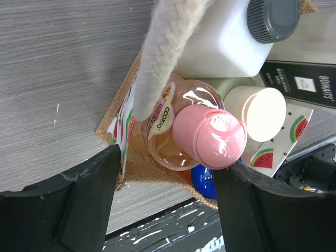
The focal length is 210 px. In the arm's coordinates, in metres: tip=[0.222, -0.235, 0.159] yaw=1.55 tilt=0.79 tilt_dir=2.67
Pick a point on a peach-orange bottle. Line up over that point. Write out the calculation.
Peach-orange bottle: pixel (168, 121)
Spot straight below the gripper: (164, 150)
Gap right in the picture ≈ -0.004 m
Gap up in the picture ≈ 0.023 m
Picture right, in the arm's axes = (cos(yaw), sin(yaw)) = (cos(1.55), sin(1.55)) = (0.021, 1.000)
Picture up, in the arm's axes = (-sin(yaw), cos(yaw)) = (-1.000, 0.021)
Move = gap right × picture right + gap up × picture up = -0.004 × (0.021, 1.000) + 0.023 × (-1.000, 0.021) = (-0.023, -0.004) m
Target = tip + move = (0.222, -0.235) + (-0.023, -0.004) = (0.199, -0.239) m
Distance to move = √((-0.023)² + (-0.004)²) = 0.023 m
Lined up before the move (within 0.02 m)? 0.023 ≥ 0.02, so no
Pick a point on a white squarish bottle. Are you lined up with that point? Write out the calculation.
White squarish bottle: pixel (220, 41)
Spot straight below the gripper: (164, 150)
Gap right in the picture ≈ 0.033 m
Gap up in the picture ≈ 0.075 m
Picture right, in the arm's axes = (cos(yaw), sin(yaw)) = (cos(1.55), sin(1.55)) = (0.021, 1.000)
Picture up, in the arm's axes = (-sin(yaw), cos(yaw)) = (-1.000, 0.021)
Move = gap right × picture right + gap up × picture up = 0.033 × (0.021, 1.000) + 0.075 × (-1.000, 0.021) = (-0.074, 0.035) m
Target = tip + move = (0.222, -0.235) + (-0.074, 0.035) = (0.148, -0.200) m
Distance to move = √((-0.074)² + 0.035²) = 0.082 m
Lined up (within 0.02 m)? 0.082 ≥ 0.02, so no
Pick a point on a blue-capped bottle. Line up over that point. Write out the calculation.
Blue-capped bottle: pixel (202, 181)
Spot straight below the gripper: (164, 150)
Gap right in the picture ≈ 0.044 m
Gap up in the picture ≈ -0.039 m
Picture right, in the arm's axes = (cos(yaw), sin(yaw)) = (cos(1.55), sin(1.55)) = (0.021, 1.000)
Picture up, in the arm's axes = (-sin(yaw), cos(yaw)) = (-1.000, 0.021)
Move = gap right × picture right + gap up × picture up = 0.044 × (0.021, 1.000) + (-0.039) × (-1.000, 0.021) = (0.040, 0.043) m
Target = tip + move = (0.222, -0.235) + (0.040, 0.043) = (0.262, -0.192) m
Distance to move = √(0.040² + 0.043²) = 0.059 m
Lined up before the move (within 0.02 m)? 0.059 ≥ 0.02, so no
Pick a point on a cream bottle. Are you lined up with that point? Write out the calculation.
Cream bottle: pixel (260, 112)
Spot straight below the gripper: (164, 150)
Gap right in the picture ≈ 0.083 m
Gap up in the picture ≈ 0.025 m
Picture right, in the arm's axes = (cos(yaw), sin(yaw)) = (cos(1.55), sin(1.55)) = (0.021, 1.000)
Picture up, in the arm's axes = (-sin(yaw), cos(yaw)) = (-1.000, 0.021)
Move = gap right × picture right + gap up × picture up = 0.083 × (0.021, 1.000) + 0.025 × (-1.000, 0.021) = (-0.023, 0.084) m
Target = tip + move = (0.222, -0.235) + (-0.023, 0.084) = (0.199, -0.151) m
Distance to move = √((-0.023)² + 0.084²) = 0.087 m
Lined up (within 0.02 m)? 0.087 ≥ 0.02, so no
